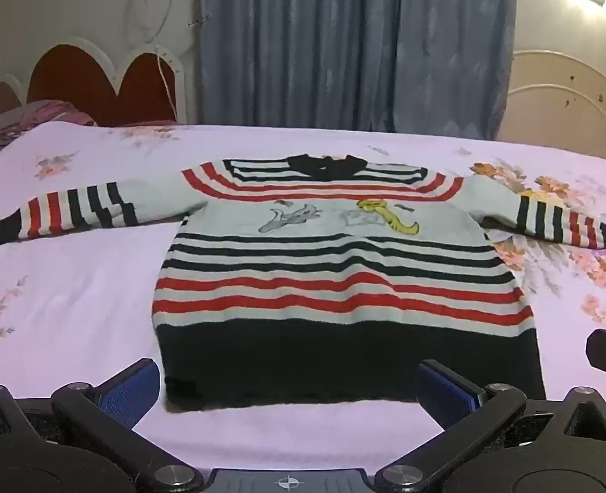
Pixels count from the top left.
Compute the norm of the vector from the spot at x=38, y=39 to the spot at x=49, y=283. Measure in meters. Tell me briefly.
Best guess: 2.024 m.
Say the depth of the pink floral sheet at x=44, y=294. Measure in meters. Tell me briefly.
It's about 0.346 m away.
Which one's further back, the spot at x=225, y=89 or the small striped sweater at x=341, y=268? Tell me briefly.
The spot at x=225, y=89 is further away.
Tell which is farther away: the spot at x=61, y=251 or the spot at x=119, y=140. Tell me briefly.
I think the spot at x=119, y=140.
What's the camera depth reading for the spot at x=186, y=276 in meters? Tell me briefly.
Approximately 0.390 m.
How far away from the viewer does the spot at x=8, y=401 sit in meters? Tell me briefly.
The spot at x=8, y=401 sits about 0.069 m away.
